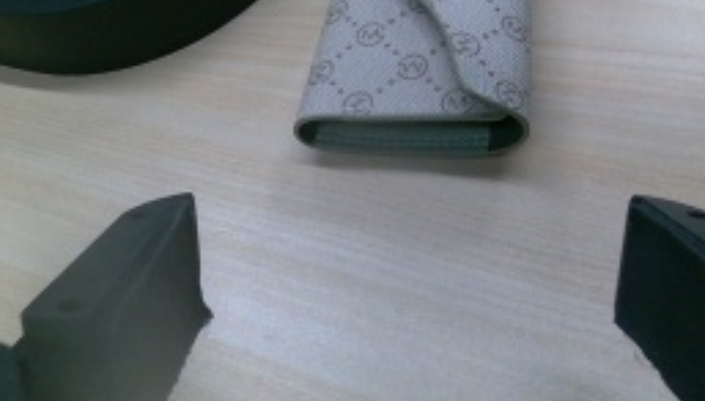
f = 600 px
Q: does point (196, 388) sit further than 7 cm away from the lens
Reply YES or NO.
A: YES.
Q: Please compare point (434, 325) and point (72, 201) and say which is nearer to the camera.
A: Of point (434, 325) and point (72, 201), the camera is closer to point (434, 325).
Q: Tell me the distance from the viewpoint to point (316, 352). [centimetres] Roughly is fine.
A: The camera sees point (316, 352) at a depth of 15 cm.
